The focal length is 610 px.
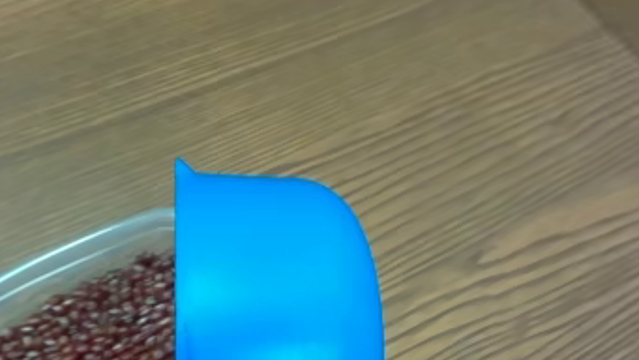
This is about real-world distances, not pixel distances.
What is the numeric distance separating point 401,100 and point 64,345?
316 millimetres

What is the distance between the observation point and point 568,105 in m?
0.54

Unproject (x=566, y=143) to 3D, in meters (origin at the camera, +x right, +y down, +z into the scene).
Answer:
(0.188, -0.027, 0.514)

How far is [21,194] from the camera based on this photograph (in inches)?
14.82

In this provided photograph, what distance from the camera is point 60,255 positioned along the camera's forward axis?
0.29 m

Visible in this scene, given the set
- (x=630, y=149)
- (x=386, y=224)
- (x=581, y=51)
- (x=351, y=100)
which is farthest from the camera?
(x=581, y=51)

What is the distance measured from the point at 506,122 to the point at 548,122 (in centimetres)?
3.5

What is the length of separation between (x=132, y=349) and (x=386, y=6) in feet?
1.22

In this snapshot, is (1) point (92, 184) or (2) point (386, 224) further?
(2) point (386, 224)

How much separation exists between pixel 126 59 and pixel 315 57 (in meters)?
0.15

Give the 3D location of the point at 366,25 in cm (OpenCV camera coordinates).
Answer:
(3.6, -12.8, 52.9)

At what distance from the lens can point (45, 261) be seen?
28.7cm

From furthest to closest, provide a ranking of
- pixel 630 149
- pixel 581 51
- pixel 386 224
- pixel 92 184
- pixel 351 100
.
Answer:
pixel 581 51 > pixel 630 149 > pixel 351 100 > pixel 386 224 > pixel 92 184

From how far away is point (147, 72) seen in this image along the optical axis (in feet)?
1.48

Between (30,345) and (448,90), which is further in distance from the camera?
(448,90)

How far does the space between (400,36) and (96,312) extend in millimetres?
345

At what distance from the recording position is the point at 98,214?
1.259ft

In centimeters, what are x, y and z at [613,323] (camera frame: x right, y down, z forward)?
(19.4, 9.7, 44.1)

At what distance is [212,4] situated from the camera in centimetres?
50.3

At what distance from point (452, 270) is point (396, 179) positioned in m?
0.08

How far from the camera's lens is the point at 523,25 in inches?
22.57

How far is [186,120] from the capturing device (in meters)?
0.44

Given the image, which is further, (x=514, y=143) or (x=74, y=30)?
(x=514, y=143)
